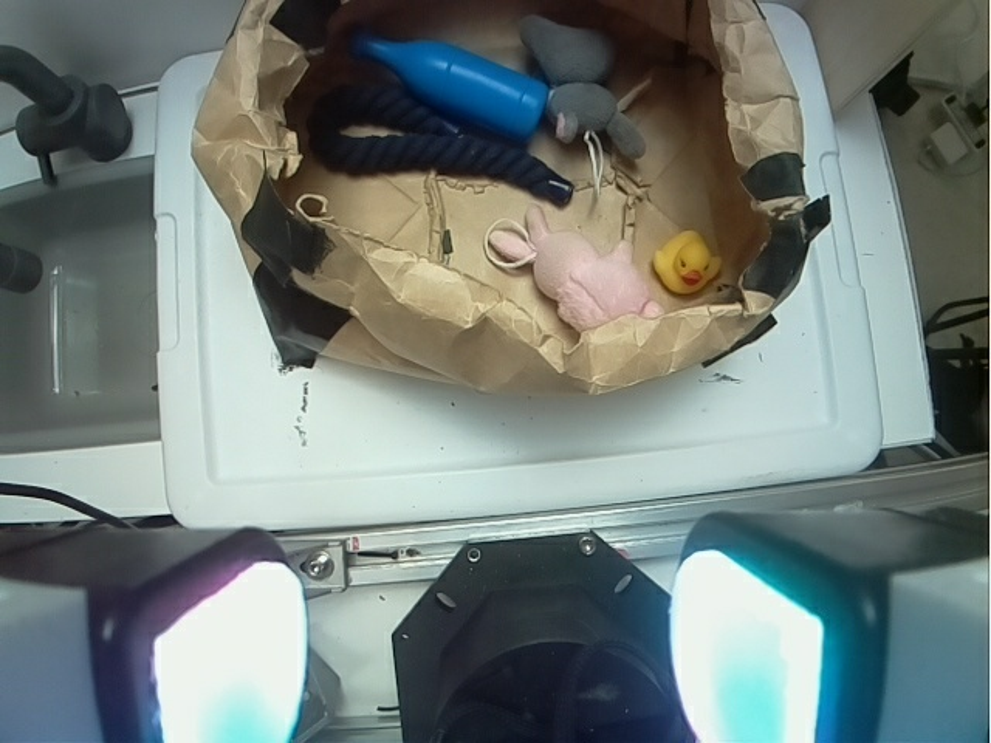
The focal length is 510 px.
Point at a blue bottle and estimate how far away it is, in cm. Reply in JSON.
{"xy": [476, 92], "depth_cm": 27.5}
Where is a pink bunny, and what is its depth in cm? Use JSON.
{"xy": [593, 287], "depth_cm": 25.4}
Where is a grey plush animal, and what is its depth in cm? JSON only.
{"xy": [576, 58], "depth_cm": 26.9}
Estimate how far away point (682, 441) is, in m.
0.304
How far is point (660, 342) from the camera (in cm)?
19.7
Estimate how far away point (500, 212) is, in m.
0.301
